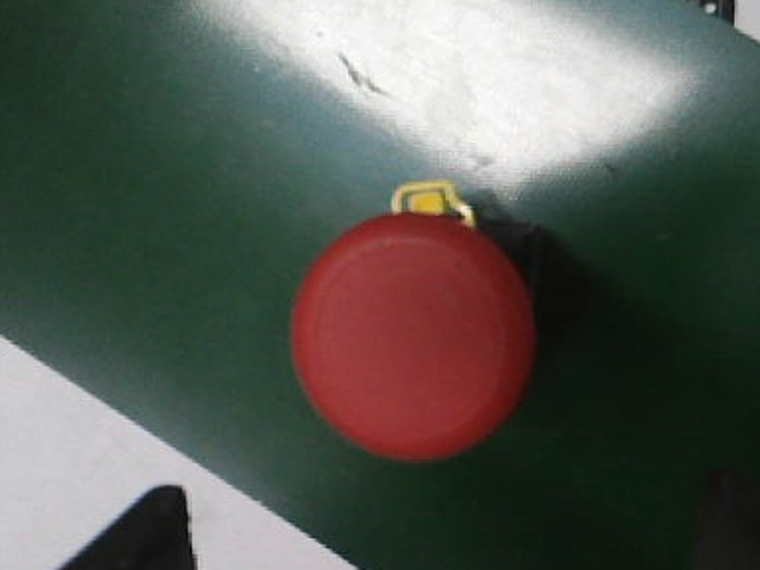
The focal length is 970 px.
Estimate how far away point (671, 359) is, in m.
0.214
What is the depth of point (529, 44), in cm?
21.4
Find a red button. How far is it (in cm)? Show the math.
Pixel: (412, 319)
Endpoints: (413, 214), (413, 460)
Size in pixels = 460 - 214 = 246 px
Real size ≈ 3.6 cm
Distance from the camera = focal length * real size / size in pixels = 970 * 3.6 / 246 = 14.2 cm
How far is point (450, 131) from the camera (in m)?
0.219
